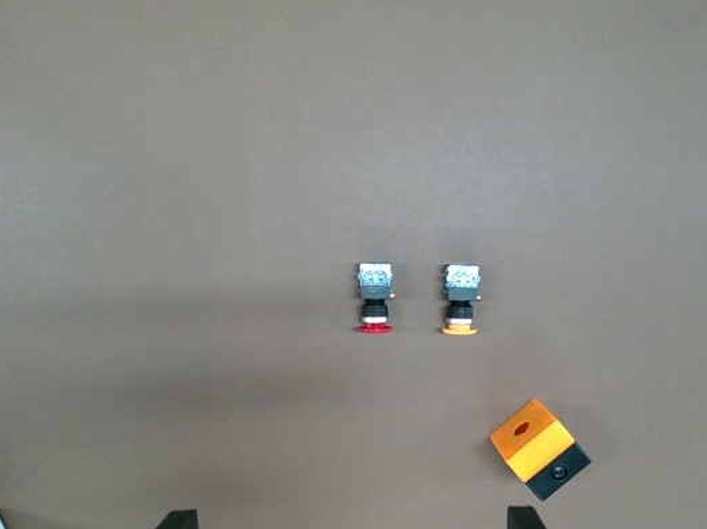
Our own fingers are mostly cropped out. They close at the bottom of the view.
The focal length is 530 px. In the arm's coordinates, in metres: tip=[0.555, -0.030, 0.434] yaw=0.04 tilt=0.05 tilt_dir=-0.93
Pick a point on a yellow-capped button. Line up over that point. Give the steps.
Yellow-capped button: at (462, 298)
Spot straight below the gripper: (362, 322)
Gap right in the picture ~ 0.108 m
Gap up in the picture ~ 0.024 m
Picture right, in the arm's axes = (cos(yaw), sin(yaw)) = (cos(0.04), sin(0.04)) = (0.999, 0.040)
Picture up, in the arm's axes = (-sin(yaw), cos(yaw)) = (-0.040, 0.999)
Move = gap right * picture right + gap up * picture up = 0.108 * (0.999, 0.040) + 0.024 * (-0.040, 0.999) = (0.107, 0.028) m
Target = tip + move = (0.555, -0.030) + (0.107, 0.028) = (0.662, -0.002) m
Length of the move = sqrt(0.107**2 + 0.028**2) = 0.111 m
Lined up before the move (within 0.02 m)? 0.111 >= 0.02, so no
